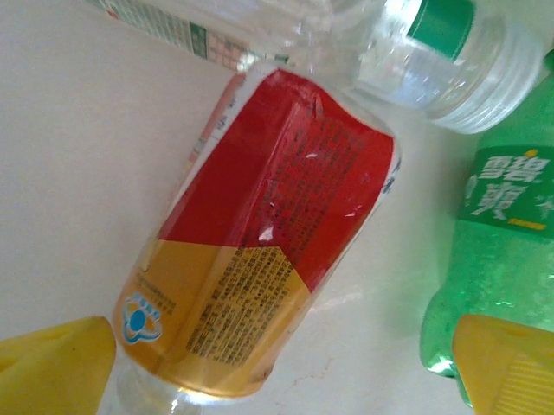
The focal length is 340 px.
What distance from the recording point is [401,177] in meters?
0.158

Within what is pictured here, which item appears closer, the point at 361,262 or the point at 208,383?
the point at 208,383

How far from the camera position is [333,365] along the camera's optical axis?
16.2 centimetres

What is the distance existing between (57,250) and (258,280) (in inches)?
3.77

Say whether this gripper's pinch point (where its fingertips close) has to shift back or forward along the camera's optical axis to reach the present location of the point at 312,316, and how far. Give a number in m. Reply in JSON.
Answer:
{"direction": "forward", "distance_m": 0.064}

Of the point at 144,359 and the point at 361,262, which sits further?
the point at 361,262

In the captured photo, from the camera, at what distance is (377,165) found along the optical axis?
0.090 meters

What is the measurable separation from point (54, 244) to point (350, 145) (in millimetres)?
122

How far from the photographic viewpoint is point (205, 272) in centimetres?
8.8

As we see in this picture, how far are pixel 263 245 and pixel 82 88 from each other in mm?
101

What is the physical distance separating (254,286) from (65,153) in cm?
9.8

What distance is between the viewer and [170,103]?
0.137 meters

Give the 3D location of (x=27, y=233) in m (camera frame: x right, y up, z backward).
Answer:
(-0.099, -0.010, -0.133)

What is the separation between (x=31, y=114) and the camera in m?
0.129

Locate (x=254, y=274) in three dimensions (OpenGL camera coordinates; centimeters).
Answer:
(-0.6, -1.7, -8.8)

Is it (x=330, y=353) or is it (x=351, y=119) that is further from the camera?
(x=330, y=353)

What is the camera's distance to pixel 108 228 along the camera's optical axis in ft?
0.453

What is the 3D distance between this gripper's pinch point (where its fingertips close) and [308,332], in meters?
0.070

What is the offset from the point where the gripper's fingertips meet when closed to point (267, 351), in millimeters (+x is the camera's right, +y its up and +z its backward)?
(-4, -6, -2)

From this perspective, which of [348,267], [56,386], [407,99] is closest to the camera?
[56,386]

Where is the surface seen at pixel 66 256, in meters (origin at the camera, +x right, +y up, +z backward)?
(-0.085, -0.020, -0.136)

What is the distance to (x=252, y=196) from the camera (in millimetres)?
86

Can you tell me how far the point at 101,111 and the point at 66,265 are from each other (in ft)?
0.209

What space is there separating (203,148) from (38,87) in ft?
0.273

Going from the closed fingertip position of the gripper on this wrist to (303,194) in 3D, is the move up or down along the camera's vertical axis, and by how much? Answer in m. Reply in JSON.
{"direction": "up", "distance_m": 0.038}

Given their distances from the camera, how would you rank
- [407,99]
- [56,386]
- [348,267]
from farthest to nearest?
[348,267], [407,99], [56,386]

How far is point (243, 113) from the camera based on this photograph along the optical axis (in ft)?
0.286
